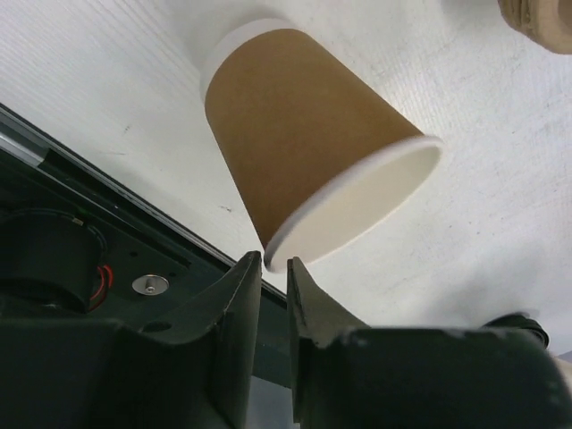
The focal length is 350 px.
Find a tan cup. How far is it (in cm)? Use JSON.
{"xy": [323, 158], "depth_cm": 11.6}
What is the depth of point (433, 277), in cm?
39.5
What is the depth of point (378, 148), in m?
0.113
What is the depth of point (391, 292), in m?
0.404
